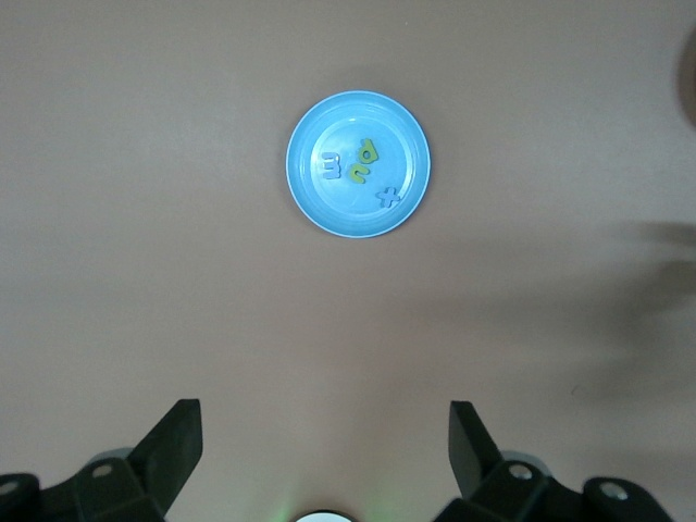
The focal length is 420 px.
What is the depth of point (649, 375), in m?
0.650
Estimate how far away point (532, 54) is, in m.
0.569
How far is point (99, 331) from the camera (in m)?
0.667
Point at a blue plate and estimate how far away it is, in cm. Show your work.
Pixel: (326, 208)
Opposite edges: (306, 113), (409, 216)
Span in the image = sqrt((409 - 306)**2 + (216 - 113)**2) = 146 px
Physical span ~ 20.1 cm
Distance from the camera = focal length * physical span / span in the image = 420 * 20.1 / 146 = 57.8 cm
